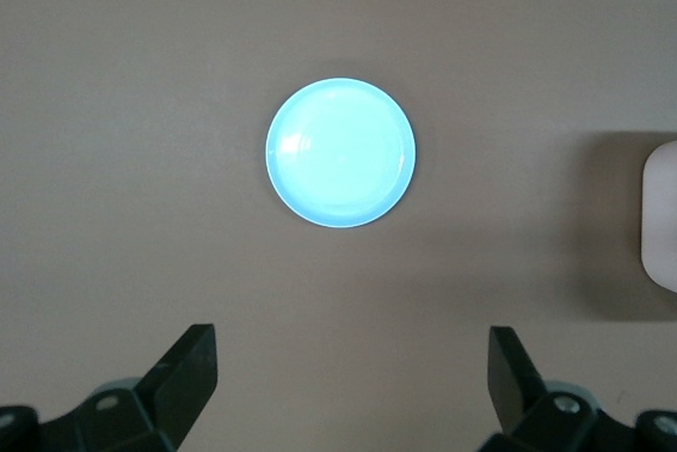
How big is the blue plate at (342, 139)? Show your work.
Physical size ≈ 18.5 cm
Edge pixels: (287, 205), (392, 100)
Size in the image = √((392 − 287)² + (205 − 100)²) = 148 px
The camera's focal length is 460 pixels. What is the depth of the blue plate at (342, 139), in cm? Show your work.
Depth = focal length × physical size / size in the image = 460 × 18.5 / 148 = 57.5 cm
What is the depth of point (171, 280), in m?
0.57
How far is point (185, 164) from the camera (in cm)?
57.7
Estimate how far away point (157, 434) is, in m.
0.09
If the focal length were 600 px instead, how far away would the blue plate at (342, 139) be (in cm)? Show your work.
Depth = focal length × physical size / size in the image = 600 × 18.5 / 148 = 75.0 cm
